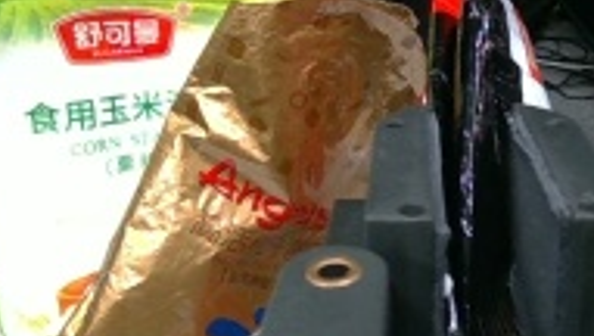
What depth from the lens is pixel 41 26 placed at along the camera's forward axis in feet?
0.819

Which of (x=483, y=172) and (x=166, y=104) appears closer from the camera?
(x=483, y=172)

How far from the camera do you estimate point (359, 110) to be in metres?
0.232

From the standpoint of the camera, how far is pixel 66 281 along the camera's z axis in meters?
0.269

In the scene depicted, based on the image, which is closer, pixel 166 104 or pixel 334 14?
pixel 334 14

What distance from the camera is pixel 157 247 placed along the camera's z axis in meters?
0.221

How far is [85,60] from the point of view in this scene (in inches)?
10.12

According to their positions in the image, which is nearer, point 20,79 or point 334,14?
point 334,14

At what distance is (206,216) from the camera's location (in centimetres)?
22.2

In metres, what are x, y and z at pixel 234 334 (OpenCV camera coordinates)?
(-0.019, 0.055, 0.238)

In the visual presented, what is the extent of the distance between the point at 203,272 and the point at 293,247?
0.104 feet

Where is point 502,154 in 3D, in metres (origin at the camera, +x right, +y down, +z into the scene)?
(0.031, -0.002, 0.098)

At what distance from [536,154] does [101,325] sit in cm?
17.3

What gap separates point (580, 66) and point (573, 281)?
1909 millimetres

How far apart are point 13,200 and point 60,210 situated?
0.016 m

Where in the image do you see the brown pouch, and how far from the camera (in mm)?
[272, 129], 218 mm

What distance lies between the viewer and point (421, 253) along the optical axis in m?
0.074

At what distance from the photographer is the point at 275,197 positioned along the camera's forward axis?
8.83 inches
